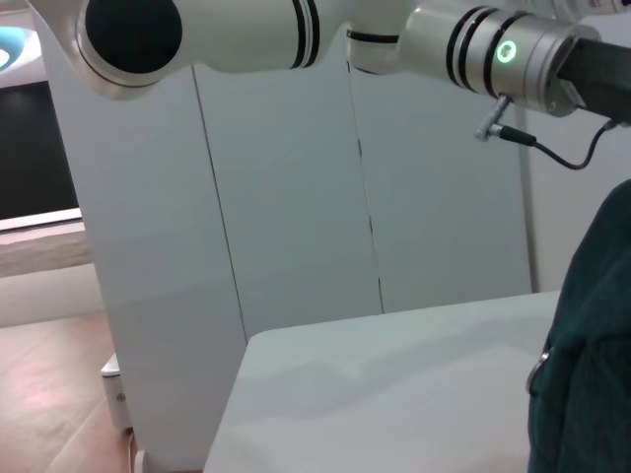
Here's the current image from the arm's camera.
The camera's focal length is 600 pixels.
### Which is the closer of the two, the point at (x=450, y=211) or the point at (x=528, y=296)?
The point at (x=528, y=296).

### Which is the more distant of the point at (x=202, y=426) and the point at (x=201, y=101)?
The point at (x=202, y=426).

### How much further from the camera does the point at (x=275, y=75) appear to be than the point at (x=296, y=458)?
100 cm.

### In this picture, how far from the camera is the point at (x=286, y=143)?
154 cm.

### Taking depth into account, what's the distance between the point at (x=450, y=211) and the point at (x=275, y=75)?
56 cm.

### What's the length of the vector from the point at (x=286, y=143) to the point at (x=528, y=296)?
86 cm.

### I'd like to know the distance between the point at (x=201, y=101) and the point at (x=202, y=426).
95 cm.

